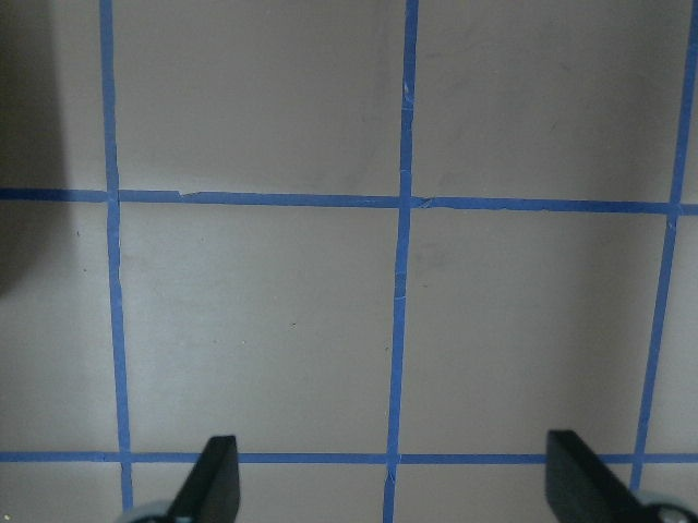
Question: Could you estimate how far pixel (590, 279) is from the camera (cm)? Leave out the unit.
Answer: 45.5

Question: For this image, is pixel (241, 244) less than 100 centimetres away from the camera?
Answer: yes

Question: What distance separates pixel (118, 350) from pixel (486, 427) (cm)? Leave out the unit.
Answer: 34.3

